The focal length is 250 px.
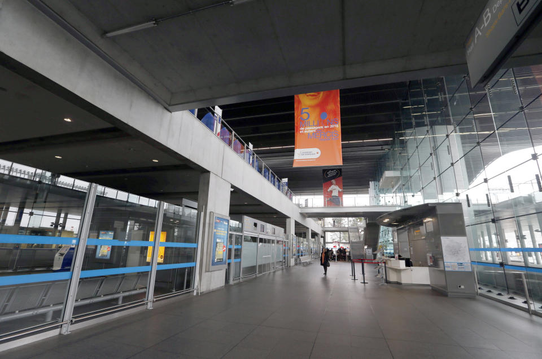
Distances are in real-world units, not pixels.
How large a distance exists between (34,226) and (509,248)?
11.0 metres

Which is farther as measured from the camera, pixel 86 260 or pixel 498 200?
pixel 498 200

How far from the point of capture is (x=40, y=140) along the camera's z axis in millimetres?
7906

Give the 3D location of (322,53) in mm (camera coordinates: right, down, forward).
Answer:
(998, -2433, 4875)

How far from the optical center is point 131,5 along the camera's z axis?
13.1 feet

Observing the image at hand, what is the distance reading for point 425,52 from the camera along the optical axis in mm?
4820

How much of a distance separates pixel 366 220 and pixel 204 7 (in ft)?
97.3

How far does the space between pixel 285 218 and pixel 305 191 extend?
14963 millimetres

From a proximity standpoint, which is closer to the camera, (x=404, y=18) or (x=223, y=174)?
(x=404, y=18)

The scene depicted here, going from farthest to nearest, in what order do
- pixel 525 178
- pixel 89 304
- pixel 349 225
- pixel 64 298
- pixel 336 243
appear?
pixel 336 243
pixel 349 225
pixel 525 178
pixel 89 304
pixel 64 298

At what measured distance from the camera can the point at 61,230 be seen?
4125 millimetres

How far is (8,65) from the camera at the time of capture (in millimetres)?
3758

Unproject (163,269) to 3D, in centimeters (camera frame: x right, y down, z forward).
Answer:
(-280, 235, 656)

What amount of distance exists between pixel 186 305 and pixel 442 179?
11521mm

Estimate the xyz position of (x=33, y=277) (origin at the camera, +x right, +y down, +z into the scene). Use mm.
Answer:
(-3478, 1436, 3688)

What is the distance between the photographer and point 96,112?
202 inches

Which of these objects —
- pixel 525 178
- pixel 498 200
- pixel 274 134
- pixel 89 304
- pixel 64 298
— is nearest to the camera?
pixel 64 298

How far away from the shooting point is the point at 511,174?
281 inches

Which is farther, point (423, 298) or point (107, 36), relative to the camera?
point (423, 298)

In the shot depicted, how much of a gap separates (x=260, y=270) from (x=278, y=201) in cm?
529

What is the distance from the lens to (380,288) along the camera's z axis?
966 centimetres

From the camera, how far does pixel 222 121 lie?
10586mm

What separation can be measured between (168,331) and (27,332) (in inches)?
72.6
